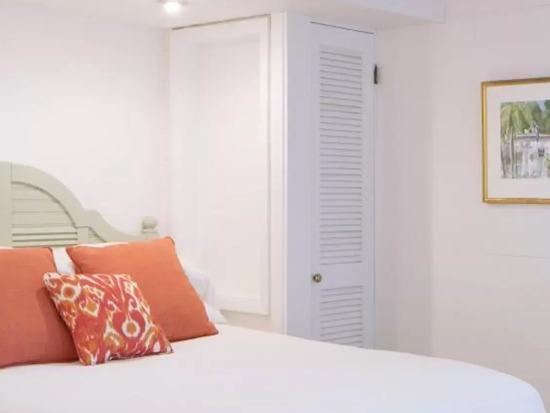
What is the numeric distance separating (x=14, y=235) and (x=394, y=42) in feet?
6.25

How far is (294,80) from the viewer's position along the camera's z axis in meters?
4.71

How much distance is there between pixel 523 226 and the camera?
4.60 meters

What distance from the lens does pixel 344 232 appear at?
195 inches

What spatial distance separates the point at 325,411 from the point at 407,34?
254 cm

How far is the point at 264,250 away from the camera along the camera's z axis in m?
4.79

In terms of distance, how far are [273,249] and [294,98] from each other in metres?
0.65

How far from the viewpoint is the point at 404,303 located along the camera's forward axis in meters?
5.05

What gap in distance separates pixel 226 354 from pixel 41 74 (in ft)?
5.38

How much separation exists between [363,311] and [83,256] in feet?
4.68

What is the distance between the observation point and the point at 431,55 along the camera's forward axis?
195 inches

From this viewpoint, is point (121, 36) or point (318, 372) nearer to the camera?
point (318, 372)

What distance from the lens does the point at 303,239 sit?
474 cm

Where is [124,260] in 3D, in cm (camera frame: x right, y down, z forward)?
(-57, 21, 427)

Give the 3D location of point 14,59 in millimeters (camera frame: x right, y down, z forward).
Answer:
(-1061, -598, 4730)

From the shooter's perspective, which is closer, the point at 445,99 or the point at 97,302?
the point at 97,302

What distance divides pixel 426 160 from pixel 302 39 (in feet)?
2.61

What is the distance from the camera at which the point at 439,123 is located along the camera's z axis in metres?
4.92

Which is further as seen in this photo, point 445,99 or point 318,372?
point 445,99

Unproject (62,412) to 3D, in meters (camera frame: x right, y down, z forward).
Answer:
(-0.59, 0.58, 3.07)

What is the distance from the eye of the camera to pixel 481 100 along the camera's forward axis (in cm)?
475
